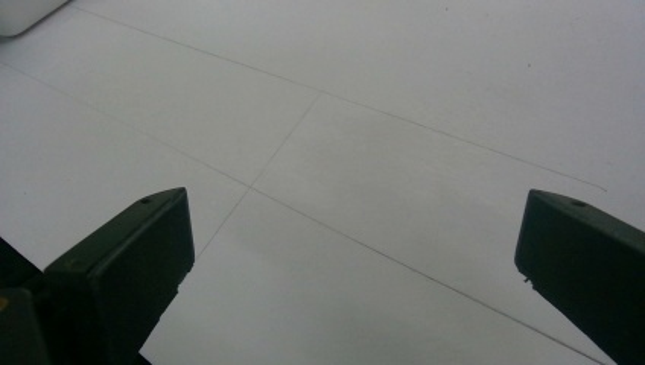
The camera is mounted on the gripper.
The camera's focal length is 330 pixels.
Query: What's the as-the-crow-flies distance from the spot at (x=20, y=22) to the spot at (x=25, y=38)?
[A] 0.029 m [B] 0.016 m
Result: [B] 0.016 m
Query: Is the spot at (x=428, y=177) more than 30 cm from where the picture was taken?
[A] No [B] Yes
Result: [A] No
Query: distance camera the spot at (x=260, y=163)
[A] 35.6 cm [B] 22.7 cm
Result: [B] 22.7 cm
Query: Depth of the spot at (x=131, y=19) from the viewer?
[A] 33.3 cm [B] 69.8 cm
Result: [A] 33.3 cm
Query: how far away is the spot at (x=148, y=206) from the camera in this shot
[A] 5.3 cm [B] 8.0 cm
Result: [B] 8.0 cm
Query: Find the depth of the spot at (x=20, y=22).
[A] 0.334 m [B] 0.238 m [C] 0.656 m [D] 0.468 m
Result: [A] 0.334 m
